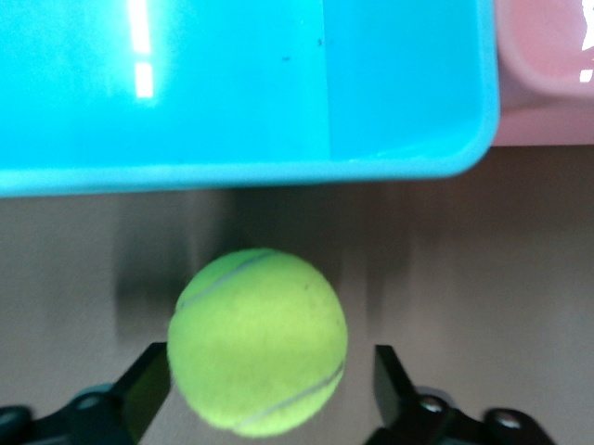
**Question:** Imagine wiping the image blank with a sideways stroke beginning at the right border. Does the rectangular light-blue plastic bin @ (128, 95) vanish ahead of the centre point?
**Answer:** no

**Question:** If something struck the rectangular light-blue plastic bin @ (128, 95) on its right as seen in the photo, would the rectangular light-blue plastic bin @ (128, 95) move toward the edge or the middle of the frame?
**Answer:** the edge

